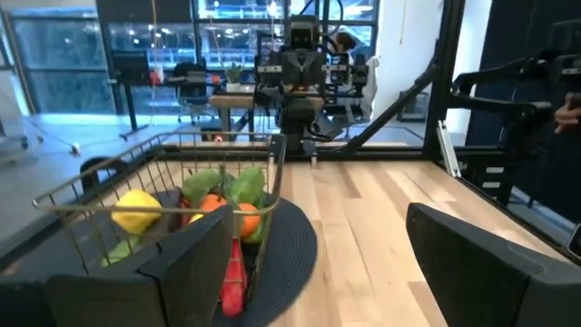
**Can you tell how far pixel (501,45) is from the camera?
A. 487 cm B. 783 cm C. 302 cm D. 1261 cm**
C

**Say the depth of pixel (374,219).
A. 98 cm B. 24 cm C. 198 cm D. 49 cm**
D

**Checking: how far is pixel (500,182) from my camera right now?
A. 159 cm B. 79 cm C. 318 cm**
B

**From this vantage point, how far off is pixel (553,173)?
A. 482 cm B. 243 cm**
B

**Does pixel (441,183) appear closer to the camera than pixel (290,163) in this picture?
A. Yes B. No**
A

